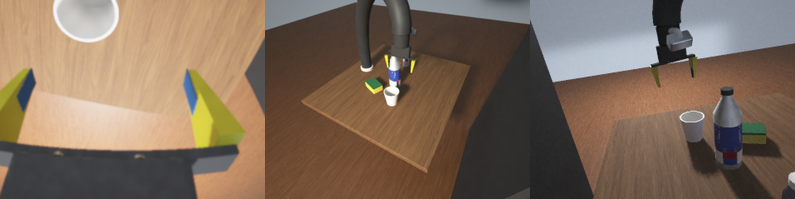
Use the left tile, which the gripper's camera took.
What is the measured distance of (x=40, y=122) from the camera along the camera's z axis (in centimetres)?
168.7

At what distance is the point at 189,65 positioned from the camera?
40.2 centimetres

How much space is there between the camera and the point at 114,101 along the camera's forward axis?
473mm

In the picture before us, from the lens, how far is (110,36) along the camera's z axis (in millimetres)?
363

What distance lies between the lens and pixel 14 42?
0.372 meters

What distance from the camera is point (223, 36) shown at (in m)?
0.355

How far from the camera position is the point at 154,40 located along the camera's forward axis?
1.201 feet

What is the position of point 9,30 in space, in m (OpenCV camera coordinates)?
(-0.223, -0.118, 0.354)

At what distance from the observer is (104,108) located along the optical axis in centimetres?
153.0

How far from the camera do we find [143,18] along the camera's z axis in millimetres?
338
